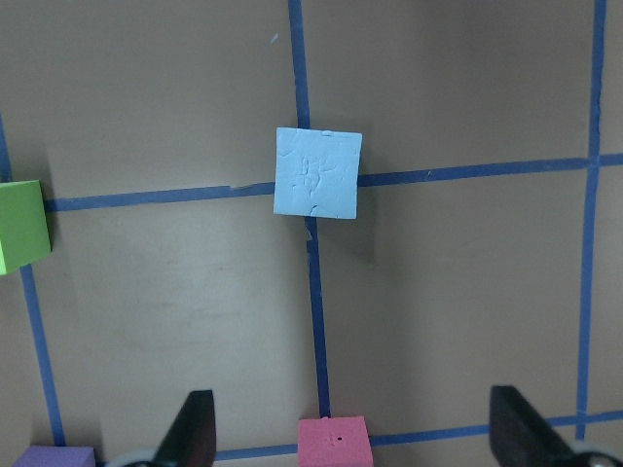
Question: How far is the surface at x=249, y=211 away from the surface at x=520, y=399, in cm? Reply in plain English.
Answer: Measured point to point, the surface at x=249, y=211 and the surface at x=520, y=399 are 23.7 centimeters apart.

Question: How far is the surface at x=585, y=334 away from the surface at x=305, y=107, in cm? Reply in plain English.
Answer: Measured point to point, the surface at x=585, y=334 and the surface at x=305, y=107 are 28.5 centimeters apart.

Question: How far is the surface at x=102, y=379 away from the surface at x=306, y=162, in cm? Reply in plain English.
Answer: Measured point to point, the surface at x=102, y=379 and the surface at x=306, y=162 are 23.5 centimeters apart.

Question: Where along the depth axis is the surface at x=305, y=107, counting from the camera, in cm? Reply in plain English.
Answer: The distance from the camera to the surface at x=305, y=107 is 32.1 centimeters.

Question: checking depth order, the surface at x=249, y=211 or the surface at x=306, y=162 nearer the camera? Reply in plain English.
Answer: Of the surface at x=249, y=211 and the surface at x=306, y=162, nearest the camera position is the surface at x=306, y=162.

